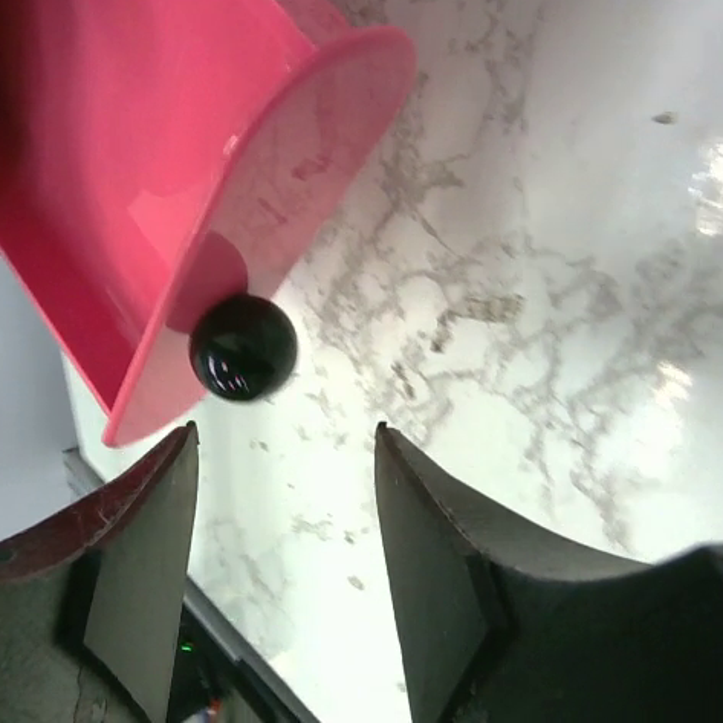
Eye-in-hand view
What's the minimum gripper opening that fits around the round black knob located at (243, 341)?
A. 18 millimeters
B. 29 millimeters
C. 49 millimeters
B. 29 millimeters
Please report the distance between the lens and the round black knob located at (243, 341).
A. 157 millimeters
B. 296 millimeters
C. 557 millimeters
A. 157 millimeters
